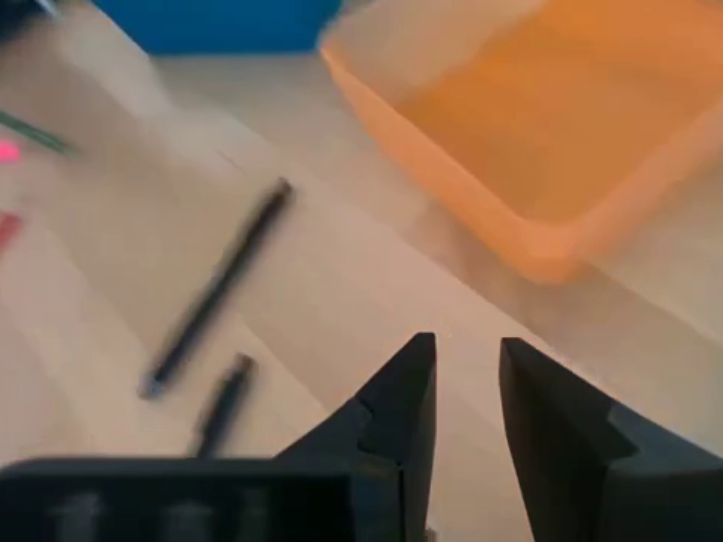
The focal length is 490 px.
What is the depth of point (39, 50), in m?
0.444
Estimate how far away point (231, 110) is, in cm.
35.6
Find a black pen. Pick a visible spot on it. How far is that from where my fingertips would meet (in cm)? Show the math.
Where the fingertips would meet: pixel (473, 355), depth ≈ 10.9 cm
Black pen: pixel (202, 313), depth ≈ 27.2 cm
Ahead = object depth − fingertip depth = 27.2 − 10.9 = 16.3 cm
Right of the fingertips ≈ -13.5 cm
Down from the fingertips ≈ 0.5 cm
Straight-line distance = √(ahead² + right² + down²) = √(16.3² + (-13.5)² + 0.5²) = 21.2 cm
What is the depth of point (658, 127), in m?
0.278
